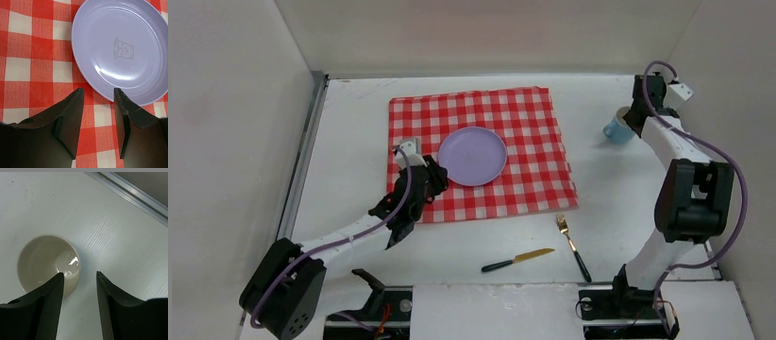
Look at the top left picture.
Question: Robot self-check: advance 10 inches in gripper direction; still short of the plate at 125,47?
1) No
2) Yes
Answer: 1) No

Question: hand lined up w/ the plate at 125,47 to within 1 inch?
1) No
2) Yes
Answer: 1) No

